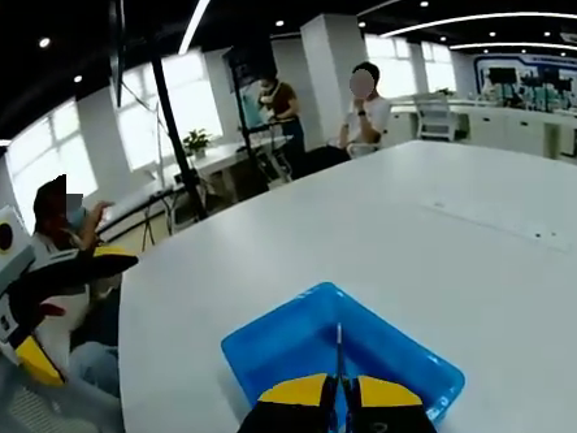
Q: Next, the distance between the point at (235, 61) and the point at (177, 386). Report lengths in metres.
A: 1.97
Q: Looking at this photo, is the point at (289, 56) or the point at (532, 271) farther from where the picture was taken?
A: point at (289, 56)
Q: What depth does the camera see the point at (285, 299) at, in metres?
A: 0.34
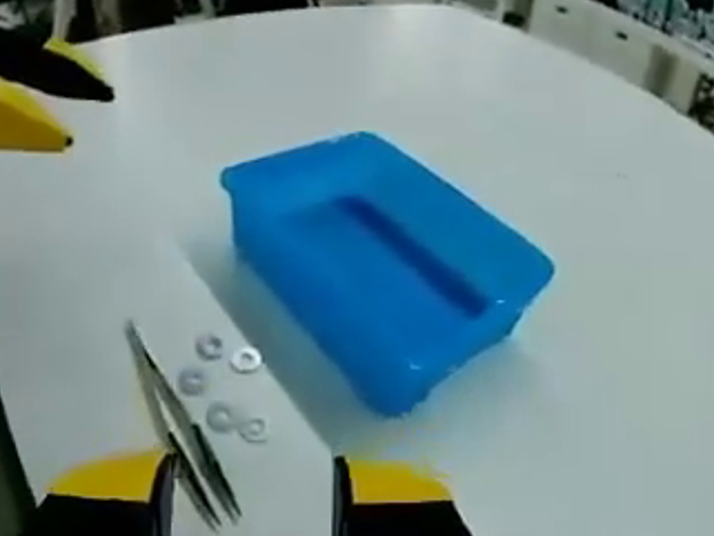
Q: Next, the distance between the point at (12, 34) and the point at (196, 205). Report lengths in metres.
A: 0.18
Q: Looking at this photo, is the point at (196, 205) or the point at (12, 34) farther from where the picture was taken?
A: point at (196, 205)
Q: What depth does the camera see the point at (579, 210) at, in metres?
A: 0.40
